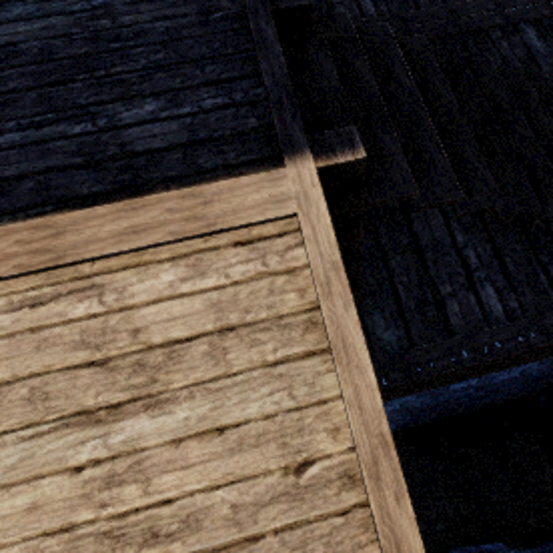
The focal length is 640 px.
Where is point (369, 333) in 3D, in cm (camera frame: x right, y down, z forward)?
(78, 44, 529)

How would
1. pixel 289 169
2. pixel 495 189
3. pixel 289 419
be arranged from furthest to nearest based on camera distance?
pixel 495 189
pixel 289 169
pixel 289 419

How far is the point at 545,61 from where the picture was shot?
21.1 ft

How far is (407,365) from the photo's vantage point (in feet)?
16.8

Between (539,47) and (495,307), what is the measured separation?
128 inches

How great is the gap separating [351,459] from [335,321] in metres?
0.62

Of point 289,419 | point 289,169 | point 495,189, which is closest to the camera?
point 289,419

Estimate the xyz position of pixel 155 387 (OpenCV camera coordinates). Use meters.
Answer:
(-0.53, 0.48, 3.13)

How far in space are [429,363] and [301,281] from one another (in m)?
2.20

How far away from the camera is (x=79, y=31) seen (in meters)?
4.31

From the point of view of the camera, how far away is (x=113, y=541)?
287cm

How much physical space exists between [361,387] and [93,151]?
81.4 inches

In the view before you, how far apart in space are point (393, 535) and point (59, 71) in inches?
130

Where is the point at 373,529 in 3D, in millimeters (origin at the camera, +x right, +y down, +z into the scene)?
(415, 1003, 2762)

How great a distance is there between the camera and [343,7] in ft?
23.3

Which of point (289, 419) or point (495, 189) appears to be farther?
point (495, 189)

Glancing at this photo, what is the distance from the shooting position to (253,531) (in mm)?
2819

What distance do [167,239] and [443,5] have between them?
5.22 m

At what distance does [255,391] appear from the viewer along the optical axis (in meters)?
3.07

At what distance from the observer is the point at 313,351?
3.14 metres

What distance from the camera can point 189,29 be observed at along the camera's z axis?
4.22m
